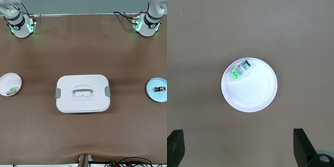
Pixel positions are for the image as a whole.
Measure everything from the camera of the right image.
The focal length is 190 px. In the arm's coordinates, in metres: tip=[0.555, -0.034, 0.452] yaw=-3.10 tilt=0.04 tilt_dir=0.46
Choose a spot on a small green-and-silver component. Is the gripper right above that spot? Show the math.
Small green-and-silver component: pixel (239, 70)
Where the gripper would land: (251, 65)
Error right in the image: about -0.040 m
Error up in the image: about -0.015 m
Image right, in the arm's axes = (cos(yaw), sin(yaw)) = (cos(-3.10), sin(-3.10)) = (-0.999, -0.042)
Image up, in the arm's axes = (-sin(yaw), cos(yaw)) = (0.042, -0.999)
Move = error right * image right + error up * image up = -0.040 * (-0.999, -0.042) + (-0.015) * (0.042, -0.999) = (0.039, 0.017) m
Target = tip + move = (0.555, -0.034) + (0.039, 0.017) = (0.594, -0.017) m
Distance to move = sqrt(0.039^2 + 0.017^2) = 0.043 m
Lined up (within 0.02 m)? 0.043 >= 0.02, so no
